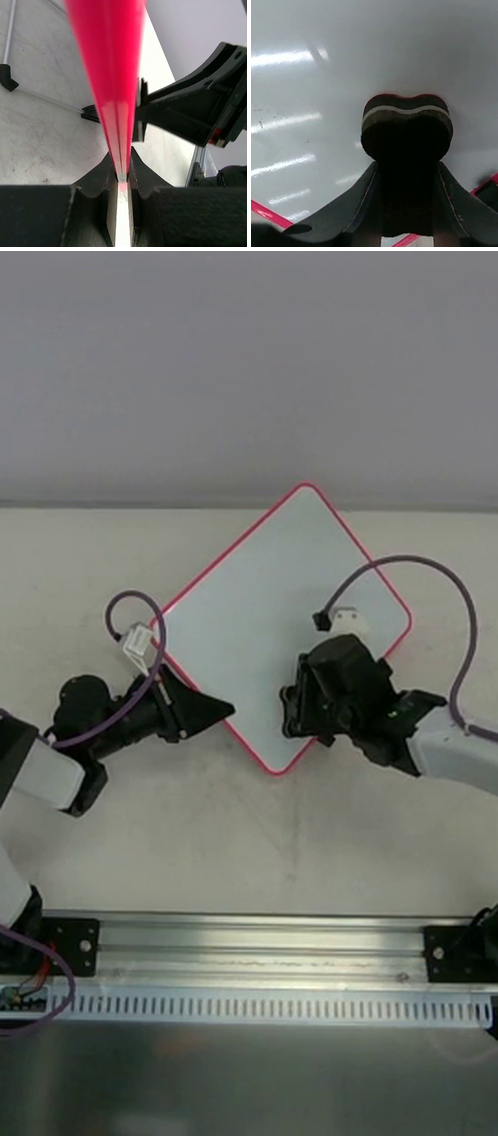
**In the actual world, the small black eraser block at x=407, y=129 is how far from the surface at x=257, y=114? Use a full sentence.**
Taking depth into account, the small black eraser block at x=407, y=129 and the surface at x=257, y=114 are 73 mm apart.

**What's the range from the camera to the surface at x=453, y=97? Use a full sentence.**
The depth at the surface at x=453, y=97 is 153 mm.

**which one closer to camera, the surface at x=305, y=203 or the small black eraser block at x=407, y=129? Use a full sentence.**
Of the surface at x=305, y=203 and the small black eraser block at x=407, y=129, the camera is closer to the small black eraser block at x=407, y=129.

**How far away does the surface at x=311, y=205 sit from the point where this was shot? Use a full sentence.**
The surface at x=311, y=205 has a depth from the camera of 189 mm.

